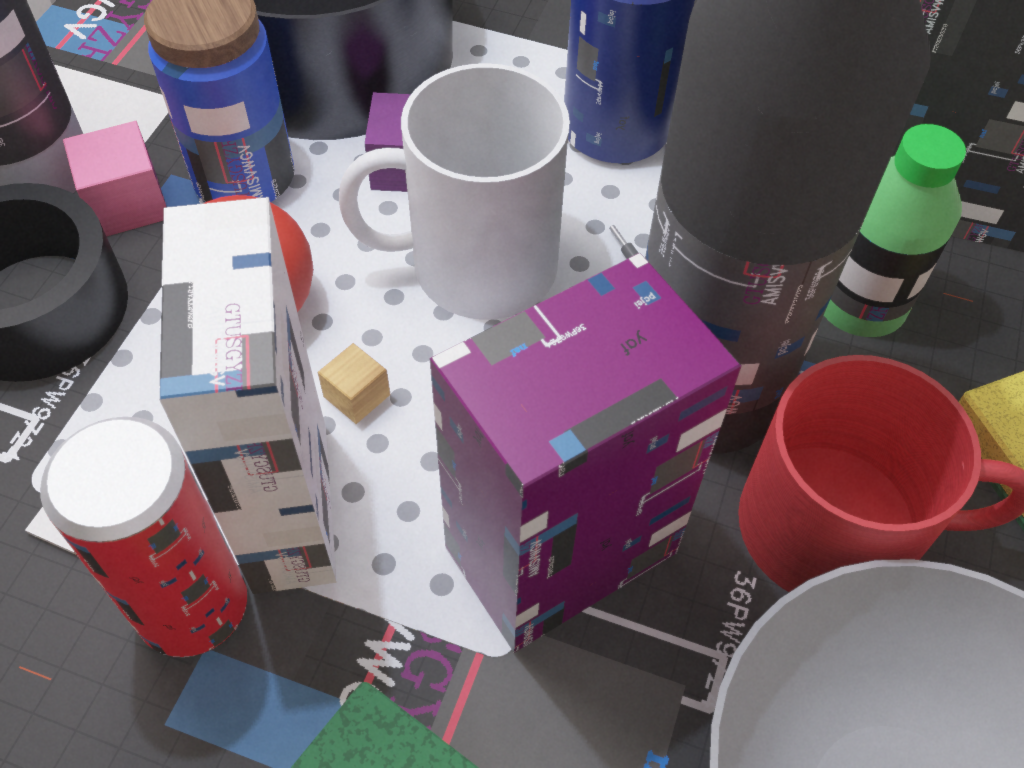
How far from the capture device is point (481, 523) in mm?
442

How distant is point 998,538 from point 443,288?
1.036 feet

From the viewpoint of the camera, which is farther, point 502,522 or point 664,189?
point 664,189

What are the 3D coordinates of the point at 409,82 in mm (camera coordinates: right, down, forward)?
(-64, -188, 675)

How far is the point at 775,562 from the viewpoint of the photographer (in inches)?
20.27

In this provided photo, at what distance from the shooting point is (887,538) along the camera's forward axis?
1.497 ft

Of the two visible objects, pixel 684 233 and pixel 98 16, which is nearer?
pixel 684 233

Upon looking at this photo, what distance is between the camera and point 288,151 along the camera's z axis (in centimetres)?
64.3

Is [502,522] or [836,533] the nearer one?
[502,522]

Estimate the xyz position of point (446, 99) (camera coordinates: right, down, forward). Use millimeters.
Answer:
(-35, -151, 572)

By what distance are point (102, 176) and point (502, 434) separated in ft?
1.155

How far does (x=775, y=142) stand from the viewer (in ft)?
1.259

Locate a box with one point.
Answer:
(245, 391)

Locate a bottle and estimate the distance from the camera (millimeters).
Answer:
[901, 234], 539 millimeters

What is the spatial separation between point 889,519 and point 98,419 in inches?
16.21

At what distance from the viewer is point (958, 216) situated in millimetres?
545

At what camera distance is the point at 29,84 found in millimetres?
592

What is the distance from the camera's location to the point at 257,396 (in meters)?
0.379

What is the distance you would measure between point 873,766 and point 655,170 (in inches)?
14.51
